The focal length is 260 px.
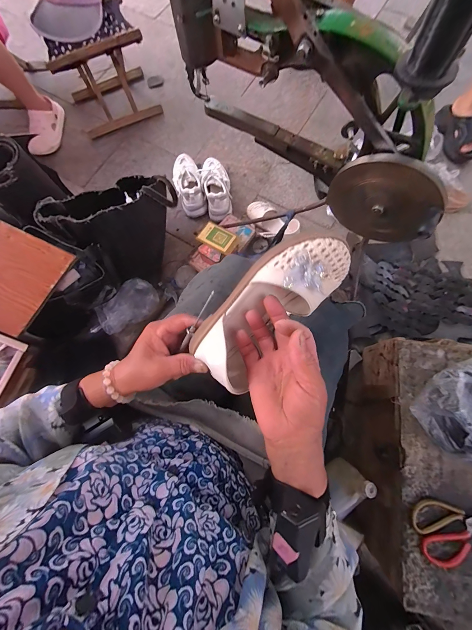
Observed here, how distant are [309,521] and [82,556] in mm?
168

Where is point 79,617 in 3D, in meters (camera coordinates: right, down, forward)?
(-0.087, 0.169, 0.143)

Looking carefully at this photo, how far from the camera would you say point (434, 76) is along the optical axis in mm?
246

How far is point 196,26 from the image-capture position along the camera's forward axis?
0.319 meters

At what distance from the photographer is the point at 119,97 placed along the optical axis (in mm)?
1013

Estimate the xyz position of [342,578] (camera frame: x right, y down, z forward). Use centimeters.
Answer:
(9.3, 23.1, 22.5)

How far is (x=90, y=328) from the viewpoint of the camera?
73.0cm

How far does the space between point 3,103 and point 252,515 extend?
5.215ft

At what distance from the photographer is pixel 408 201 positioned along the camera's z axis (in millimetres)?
370

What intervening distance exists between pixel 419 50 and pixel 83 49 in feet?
3.126

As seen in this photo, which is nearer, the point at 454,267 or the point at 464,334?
the point at 464,334

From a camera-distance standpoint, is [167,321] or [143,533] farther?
[167,321]

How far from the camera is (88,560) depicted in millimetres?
184

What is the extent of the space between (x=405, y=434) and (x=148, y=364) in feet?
1.712

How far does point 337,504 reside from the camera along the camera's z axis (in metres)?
0.549

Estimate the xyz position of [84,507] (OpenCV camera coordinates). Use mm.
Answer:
(-124, 158, 210)

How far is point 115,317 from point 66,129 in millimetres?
787

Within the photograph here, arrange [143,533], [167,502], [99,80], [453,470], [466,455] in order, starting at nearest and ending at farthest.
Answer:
[143,533], [167,502], [466,455], [453,470], [99,80]

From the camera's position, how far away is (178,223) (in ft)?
2.884

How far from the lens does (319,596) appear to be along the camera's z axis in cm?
21.9

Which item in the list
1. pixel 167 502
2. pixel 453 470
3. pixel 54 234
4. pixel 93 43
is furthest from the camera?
pixel 93 43

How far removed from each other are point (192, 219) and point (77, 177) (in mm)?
445

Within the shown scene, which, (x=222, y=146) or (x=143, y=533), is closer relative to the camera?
(x=143, y=533)
